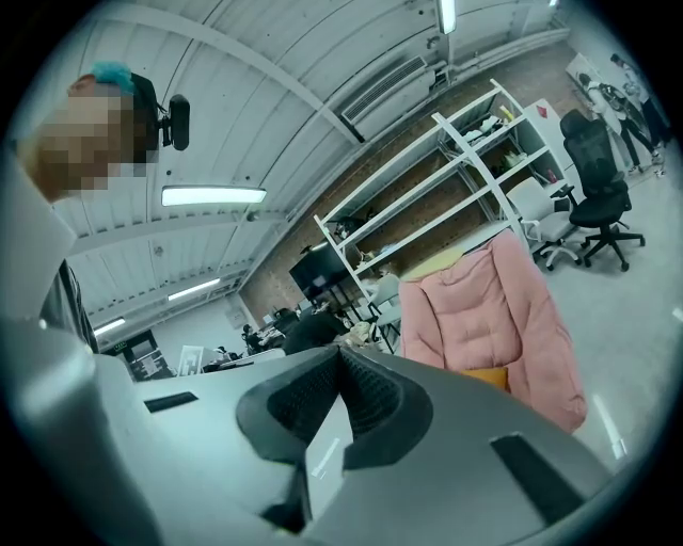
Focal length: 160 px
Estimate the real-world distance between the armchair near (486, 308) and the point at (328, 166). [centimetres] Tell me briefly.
Close to 321 cm.
